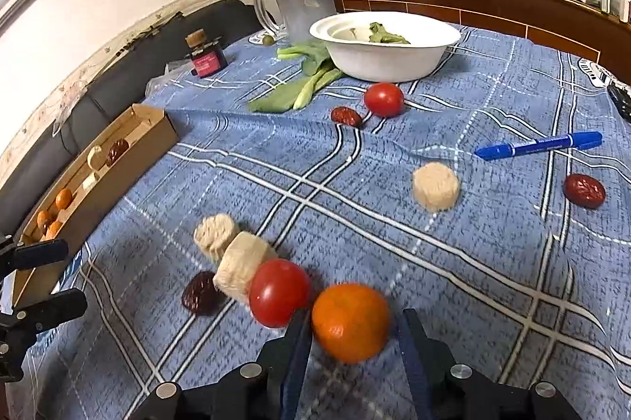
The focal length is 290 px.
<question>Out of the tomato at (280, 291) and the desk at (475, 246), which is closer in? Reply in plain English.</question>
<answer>In the comparison between the tomato at (280, 291) and the desk at (475, 246), the closer to the camera is the tomato.</answer>
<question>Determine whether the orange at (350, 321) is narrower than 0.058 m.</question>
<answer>Yes.</answer>
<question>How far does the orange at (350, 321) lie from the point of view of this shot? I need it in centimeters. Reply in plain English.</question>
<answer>Relative to the camera, the orange at (350, 321) sits at a depth of 11 cm.</answer>
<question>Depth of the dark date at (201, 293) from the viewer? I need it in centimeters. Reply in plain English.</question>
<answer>From the lens, the dark date at (201, 293) is about 14 cm away.</answer>
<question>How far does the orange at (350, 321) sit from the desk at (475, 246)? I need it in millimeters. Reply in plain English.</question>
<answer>The distance separating the desk at (475, 246) and the orange at (350, 321) is roughly 81 mm.</answer>
